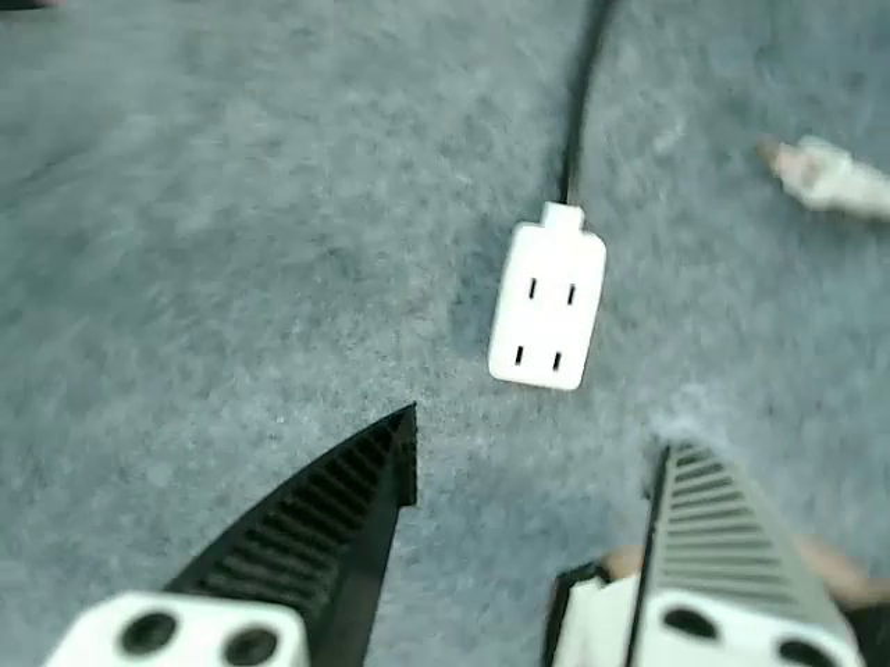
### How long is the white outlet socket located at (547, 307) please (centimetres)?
around 5.6 cm

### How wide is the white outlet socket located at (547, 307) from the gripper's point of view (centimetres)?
around 3.0 cm

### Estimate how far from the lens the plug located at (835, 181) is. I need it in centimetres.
around 18.0 cm

